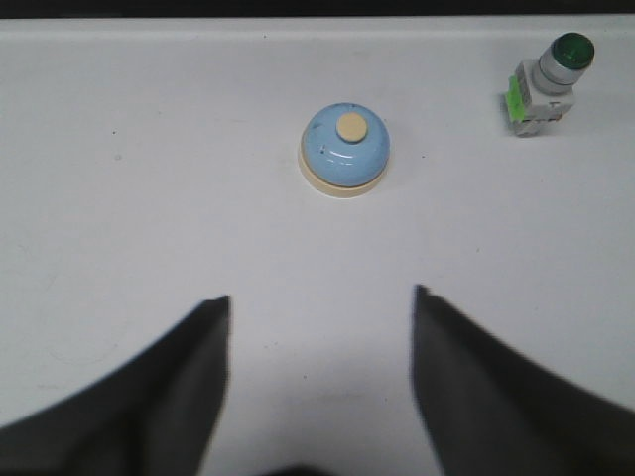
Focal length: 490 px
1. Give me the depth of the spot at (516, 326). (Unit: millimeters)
The spot at (516, 326) sits about 319 mm away.
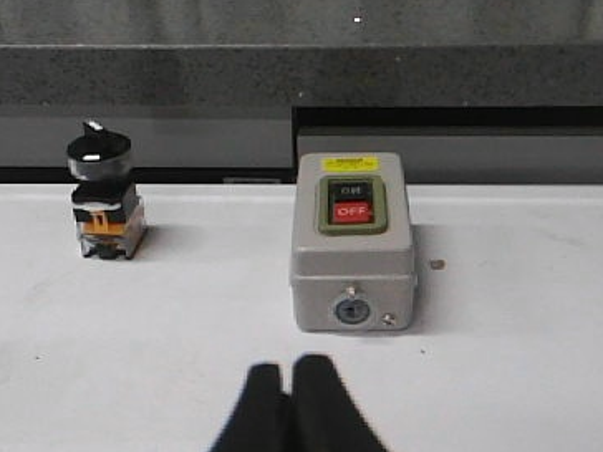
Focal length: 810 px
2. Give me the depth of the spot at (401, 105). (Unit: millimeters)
The spot at (401, 105) sits about 487 mm away.
